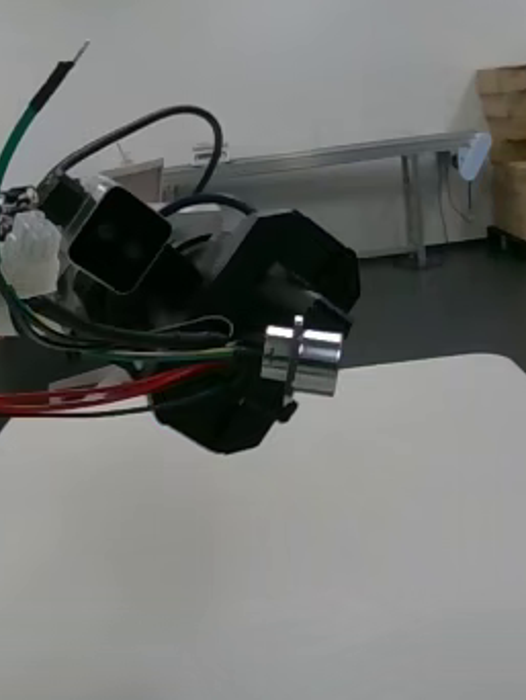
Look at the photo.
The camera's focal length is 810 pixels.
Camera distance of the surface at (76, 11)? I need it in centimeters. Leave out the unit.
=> 520
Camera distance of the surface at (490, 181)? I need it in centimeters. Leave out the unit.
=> 544
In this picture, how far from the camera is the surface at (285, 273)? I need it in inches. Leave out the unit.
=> 15
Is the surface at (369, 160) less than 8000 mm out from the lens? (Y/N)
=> Y
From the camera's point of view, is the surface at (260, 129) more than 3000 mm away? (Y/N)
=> Y
